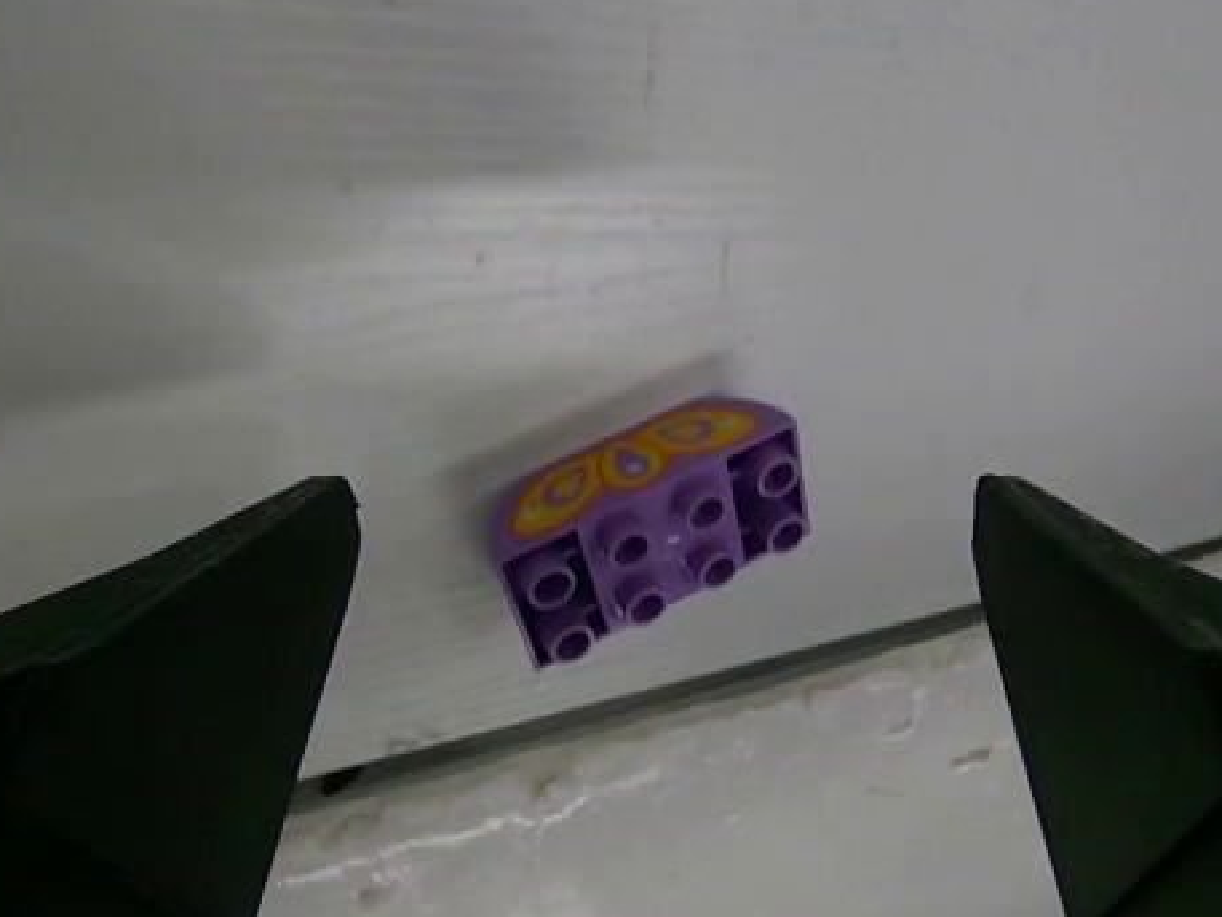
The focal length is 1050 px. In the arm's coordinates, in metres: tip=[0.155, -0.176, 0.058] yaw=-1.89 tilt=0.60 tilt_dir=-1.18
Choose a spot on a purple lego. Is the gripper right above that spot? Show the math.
Purple lego: pixel (651, 517)
Where the gripper would land: (533, 351)
Gap right in the image ≈ 0.014 m
Gap up in the image ≈ -0.030 m
Image right, in the arm's axes = (cos(yaw), sin(yaw)) = (cos(-1.89), sin(-1.89)) = (-0.314, -0.949)
Image up, in the arm's axes = (-sin(yaw), cos(yaw)) = (0.949, -0.314)
Move = gap right × image right + gap up × image up = 0.014 × (-0.314, -0.949) + (-0.030) × (0.949, -0.314) = (-0.033, -0.004) m
New position = tip + move = (0.155, -0.176) + (-0.033, -0.004) = (0.122, -0.180) m
Distance to move = √((-0.033)² + (-0.004)²) = 0.033 m
Lined up (within 0.02 m)? 0.033 ≥ 0.02, so no
